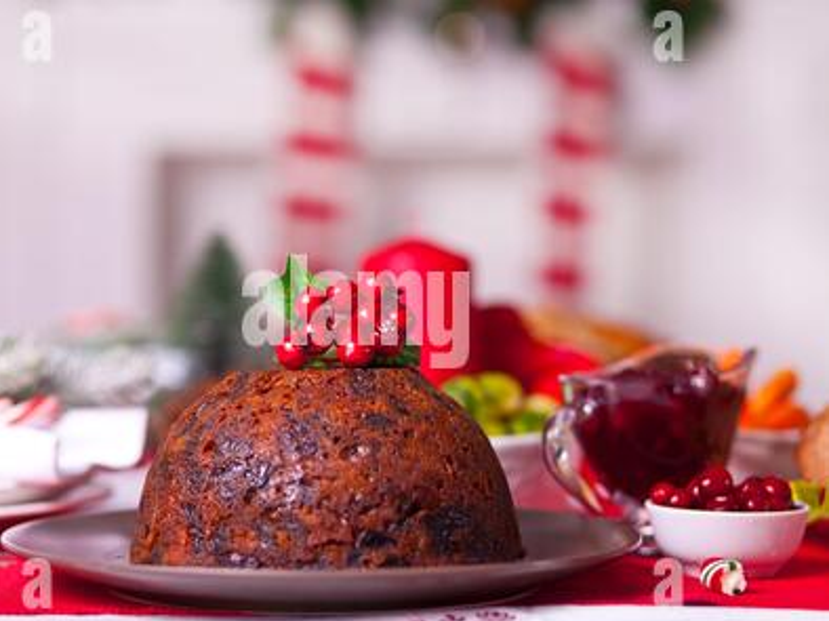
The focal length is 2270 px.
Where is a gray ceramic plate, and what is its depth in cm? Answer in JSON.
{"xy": [316, 588], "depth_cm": 90.6}
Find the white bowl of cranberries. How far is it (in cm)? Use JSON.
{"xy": [729, 521], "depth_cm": 103.4}
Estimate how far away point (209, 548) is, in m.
0.980
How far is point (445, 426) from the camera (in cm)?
100.0
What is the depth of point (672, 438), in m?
1.178
